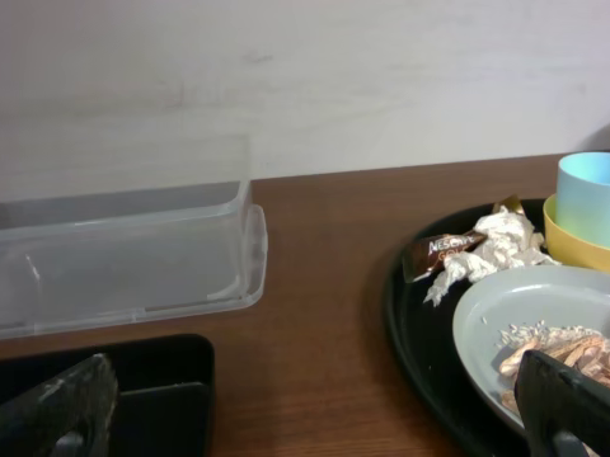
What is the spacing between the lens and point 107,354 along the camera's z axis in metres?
0.295

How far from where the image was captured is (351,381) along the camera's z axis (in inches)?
11.50

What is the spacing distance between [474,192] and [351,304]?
0.278m

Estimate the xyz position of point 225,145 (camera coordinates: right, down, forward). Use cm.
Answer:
(-11.5, -12.1, 60.4)

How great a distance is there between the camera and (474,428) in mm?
249

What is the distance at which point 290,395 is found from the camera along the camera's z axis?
0.288 meters

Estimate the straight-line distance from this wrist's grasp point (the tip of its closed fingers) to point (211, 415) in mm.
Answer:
192

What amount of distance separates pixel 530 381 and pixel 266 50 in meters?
0.531

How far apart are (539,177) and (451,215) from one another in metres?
0.211

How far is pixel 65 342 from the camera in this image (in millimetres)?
354

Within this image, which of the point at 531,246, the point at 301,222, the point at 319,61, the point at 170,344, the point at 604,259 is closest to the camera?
the point at 170,344

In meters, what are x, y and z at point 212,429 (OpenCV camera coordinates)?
(-0.059, 0.129, 0.264)

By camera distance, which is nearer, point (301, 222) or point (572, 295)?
point (572, 295)

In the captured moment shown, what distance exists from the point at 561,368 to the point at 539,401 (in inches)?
0.42

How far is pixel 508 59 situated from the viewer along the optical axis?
0.549 meters

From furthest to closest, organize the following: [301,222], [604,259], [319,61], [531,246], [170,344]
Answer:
[319,61] > [301,222] > [531,246] > [604,259] > [170,344]

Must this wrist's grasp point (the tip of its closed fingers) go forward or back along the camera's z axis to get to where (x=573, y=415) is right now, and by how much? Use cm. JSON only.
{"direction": "back", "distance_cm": 2.2}

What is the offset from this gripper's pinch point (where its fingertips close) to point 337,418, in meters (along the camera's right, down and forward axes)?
(0.019, 0.090, 0.173)

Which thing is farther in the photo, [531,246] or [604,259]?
[531,246]

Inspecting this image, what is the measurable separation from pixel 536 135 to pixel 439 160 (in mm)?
150

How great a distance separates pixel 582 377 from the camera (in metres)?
0.075

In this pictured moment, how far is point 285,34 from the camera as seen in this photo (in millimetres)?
528

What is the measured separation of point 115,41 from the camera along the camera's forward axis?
52.7 cm

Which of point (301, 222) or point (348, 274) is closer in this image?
point (348, 274)

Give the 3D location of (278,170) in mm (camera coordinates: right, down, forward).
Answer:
(-39, -88, 629)

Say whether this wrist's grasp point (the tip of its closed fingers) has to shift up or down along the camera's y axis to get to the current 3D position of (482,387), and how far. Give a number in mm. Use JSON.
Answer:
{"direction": "down", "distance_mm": 65}

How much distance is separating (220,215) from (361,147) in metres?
0.350
